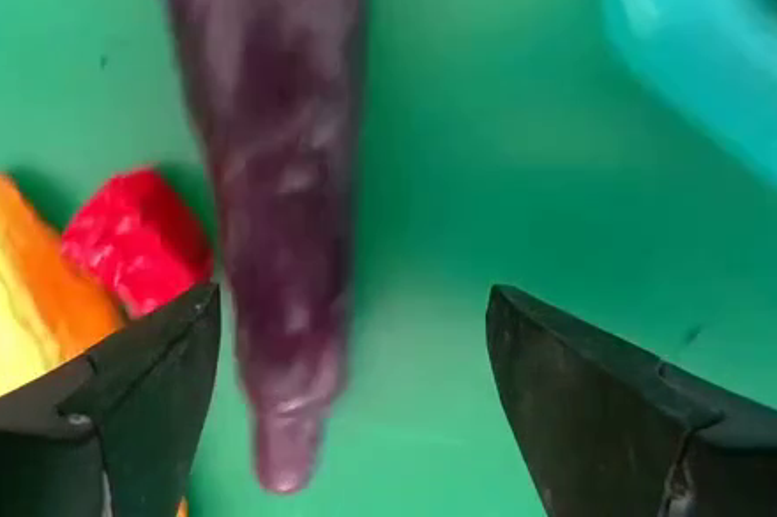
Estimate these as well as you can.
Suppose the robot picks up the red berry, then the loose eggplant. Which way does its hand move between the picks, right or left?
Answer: right
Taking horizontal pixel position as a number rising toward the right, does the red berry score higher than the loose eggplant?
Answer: no
